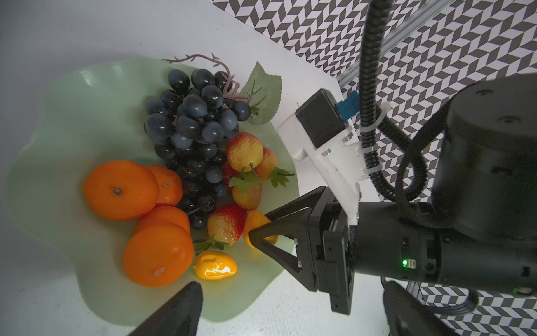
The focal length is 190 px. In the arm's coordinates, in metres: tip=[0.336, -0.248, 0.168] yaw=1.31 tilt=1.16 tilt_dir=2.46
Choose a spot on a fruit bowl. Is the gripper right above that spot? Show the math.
Fruit bowl: at (90, 132)
Where the gripper would land: (185, 288)
Error right in the picture ≈ -0.106 m
Error up in the picture ≈ 0.090 m
Picture right, in the arm's axes = (cos(yaw), sin(yaw)) = (cos(1.31), sin(1.31)) = (0.258, 0.966)
Picture up, in the arm's axes = (-sin(yaw), cos(yaw)) = (-0.966, 0.258)
Move = error right × picture right + error up × picture up = -0.106 × (0.258, 0.966) + 0.090 × (-0.966, 0.258) = (-0.114, -0.079) m
Goal = tip + move = (0.336, -0.248) + (-0.114, -0.079) = (0.222, -0.327) m
Distance to move = √((-0.114)² + (-0.079)²) = 0.139 m
Lined up (within 0.02 m)? 0.139 ≥ 0.02, so no
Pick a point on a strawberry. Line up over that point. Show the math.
Strawberry: at (245, 147)
Where the gripper would land: (185, 288)
Error right in the picture ≈ 0.001 m
Error up in the picture ≈ 0.115 m
Picture right, in the arm's axes = (cos(yaw), sin(yaw)) = (cos(1.31), sin(1.31)) = (0.258, 0.966)
Picture up, in the arm's axes = (-sin(yaw), cos(yaw)) = (-0.966, 0.258)
Move = error right × picture right + error up × picture up = 0.001 × (0.258, 0.966) + 0.115 × (-0.966, 0.258) = (-0.111, 0.031) m
Goal = tip + move = (0.336, -0.248) + (-0.111, 0.031) = (0.225, -0.217) m
Distance to move = √((-0.111)² + 0.031²) = 0.115 m
Lined up before moving (within 0.02 m)? 0.115 ≥ 0.02, so no
